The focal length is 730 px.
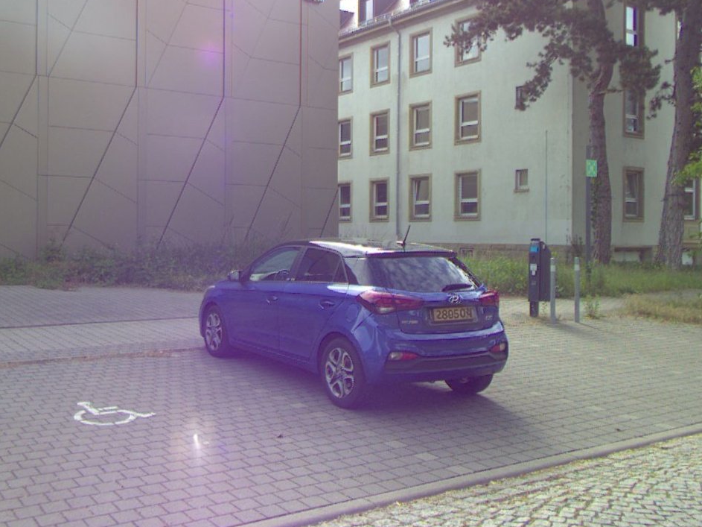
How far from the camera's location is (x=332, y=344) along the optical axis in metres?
6.84

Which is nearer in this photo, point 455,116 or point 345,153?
point 455,116

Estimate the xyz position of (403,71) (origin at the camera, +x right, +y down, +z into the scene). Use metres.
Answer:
(2.56, -9.33, 37.83)

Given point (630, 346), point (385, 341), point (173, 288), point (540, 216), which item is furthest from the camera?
point (540, 216)

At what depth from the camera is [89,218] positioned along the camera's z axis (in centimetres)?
1828

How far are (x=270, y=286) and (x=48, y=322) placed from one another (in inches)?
169

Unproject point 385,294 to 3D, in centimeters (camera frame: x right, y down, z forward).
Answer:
(28, 26, 671)

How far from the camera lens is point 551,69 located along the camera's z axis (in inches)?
1240

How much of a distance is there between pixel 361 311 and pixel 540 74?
83.6 ft

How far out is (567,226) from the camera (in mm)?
31314

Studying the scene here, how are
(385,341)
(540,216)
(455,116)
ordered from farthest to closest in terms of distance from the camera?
(455,116)
(540,216)
(385,341)

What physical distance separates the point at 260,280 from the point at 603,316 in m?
8.01

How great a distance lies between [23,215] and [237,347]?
34.8ft

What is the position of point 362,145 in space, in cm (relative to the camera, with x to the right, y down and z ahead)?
(55, -613, 4027)

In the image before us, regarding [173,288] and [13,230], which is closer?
[173,288]

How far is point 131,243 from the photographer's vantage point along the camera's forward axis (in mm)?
17934

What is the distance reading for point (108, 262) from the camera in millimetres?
16346

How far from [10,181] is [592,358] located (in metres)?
13.6

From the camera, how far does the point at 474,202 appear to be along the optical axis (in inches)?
1363

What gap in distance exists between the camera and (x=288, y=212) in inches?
883

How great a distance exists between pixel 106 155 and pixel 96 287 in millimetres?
5323

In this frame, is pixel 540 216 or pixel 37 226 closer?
pixel 37 226

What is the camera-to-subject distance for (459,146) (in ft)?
116
